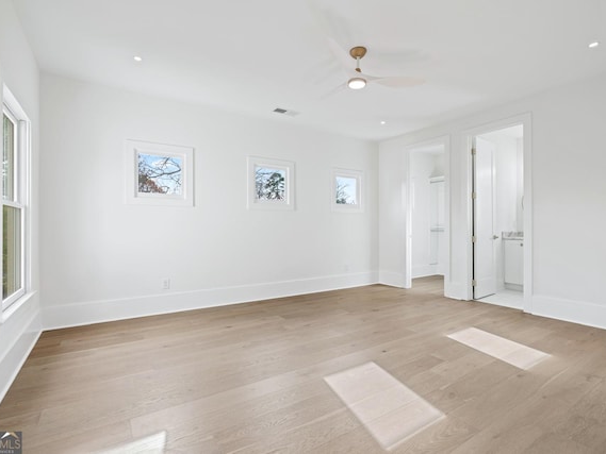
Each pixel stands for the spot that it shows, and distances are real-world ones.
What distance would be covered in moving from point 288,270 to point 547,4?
4.28 meters

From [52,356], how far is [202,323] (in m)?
1.42

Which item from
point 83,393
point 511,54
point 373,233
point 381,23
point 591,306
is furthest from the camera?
point 373,233

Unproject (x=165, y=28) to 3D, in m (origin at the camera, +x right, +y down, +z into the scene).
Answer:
(-1.18, -1.71, 2.58)

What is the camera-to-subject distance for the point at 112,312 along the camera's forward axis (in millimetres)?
3713

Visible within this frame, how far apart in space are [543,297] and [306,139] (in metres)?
4.13

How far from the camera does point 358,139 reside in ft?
20.0

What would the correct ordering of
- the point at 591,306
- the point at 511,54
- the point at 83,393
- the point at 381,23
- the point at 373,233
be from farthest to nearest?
the point at 373,233 → the point at 591,306 → the point at 511,54 → the point at 381,23 → the point at 83,393

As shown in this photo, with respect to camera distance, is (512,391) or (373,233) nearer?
(512,391)

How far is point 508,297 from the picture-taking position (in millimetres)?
5062

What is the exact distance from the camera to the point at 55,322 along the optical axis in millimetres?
3396

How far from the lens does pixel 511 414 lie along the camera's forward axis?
1.92m

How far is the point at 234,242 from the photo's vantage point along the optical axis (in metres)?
4.64

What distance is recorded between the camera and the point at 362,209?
615 centimetres

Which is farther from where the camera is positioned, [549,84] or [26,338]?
[549,84]

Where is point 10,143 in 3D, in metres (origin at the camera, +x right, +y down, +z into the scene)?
(-2.61, -0.75, 2.65)

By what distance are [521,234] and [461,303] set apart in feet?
7.15

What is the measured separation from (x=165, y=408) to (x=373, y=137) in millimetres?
5528

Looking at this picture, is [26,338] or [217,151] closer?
[26,338]

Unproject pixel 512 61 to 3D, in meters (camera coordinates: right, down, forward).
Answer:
(2.14, -1.70, 3.19)

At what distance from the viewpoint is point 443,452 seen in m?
1.57

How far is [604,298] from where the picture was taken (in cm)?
354

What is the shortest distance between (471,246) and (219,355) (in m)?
4.14
